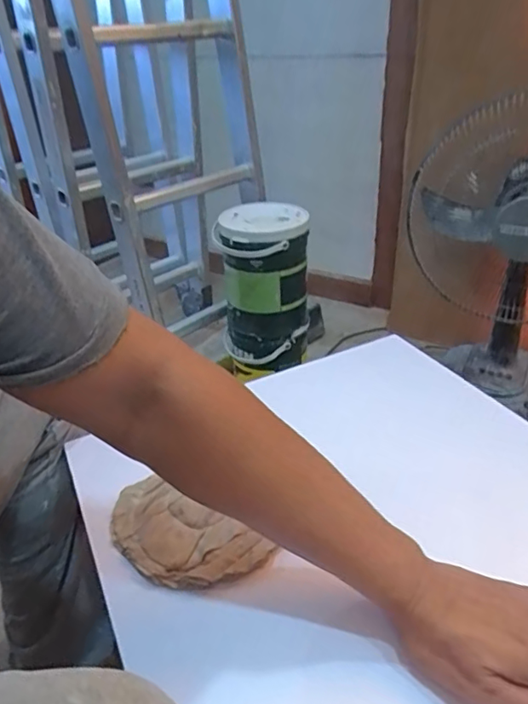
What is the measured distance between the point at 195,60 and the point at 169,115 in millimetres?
158

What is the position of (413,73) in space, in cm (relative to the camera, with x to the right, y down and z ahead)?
(34.0, -63.2, 121.7)

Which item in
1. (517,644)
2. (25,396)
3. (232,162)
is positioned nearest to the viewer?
(25,396)

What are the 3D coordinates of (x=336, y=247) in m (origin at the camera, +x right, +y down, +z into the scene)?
(0.206, -0.295, 1.513)

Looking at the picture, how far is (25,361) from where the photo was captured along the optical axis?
292 millimetres

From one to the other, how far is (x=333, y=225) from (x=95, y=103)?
0.771 m

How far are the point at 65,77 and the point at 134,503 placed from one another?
2.684 ft

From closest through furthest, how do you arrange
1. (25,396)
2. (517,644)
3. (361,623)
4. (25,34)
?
(25,396) → (517,644) → (361,623) → (25,34)

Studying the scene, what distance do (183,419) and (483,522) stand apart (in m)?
0.434

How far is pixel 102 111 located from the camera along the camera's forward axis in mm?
900

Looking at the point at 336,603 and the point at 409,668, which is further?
the point at 336,603

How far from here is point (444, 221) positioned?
3.211 feet

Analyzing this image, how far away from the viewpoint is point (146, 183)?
4.311 ft

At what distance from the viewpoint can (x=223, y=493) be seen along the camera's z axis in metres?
0.359

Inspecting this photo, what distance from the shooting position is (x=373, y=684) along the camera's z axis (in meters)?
0.372

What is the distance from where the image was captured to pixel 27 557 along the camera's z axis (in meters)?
0.612

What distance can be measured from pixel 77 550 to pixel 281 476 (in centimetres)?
44.2

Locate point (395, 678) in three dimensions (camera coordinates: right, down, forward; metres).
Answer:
(0.093, 0.230, 0.376)

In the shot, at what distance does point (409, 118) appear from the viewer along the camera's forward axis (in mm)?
1280

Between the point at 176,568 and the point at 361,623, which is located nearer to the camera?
the point at 361,623

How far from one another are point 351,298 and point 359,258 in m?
0.158

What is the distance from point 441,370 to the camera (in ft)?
2.284
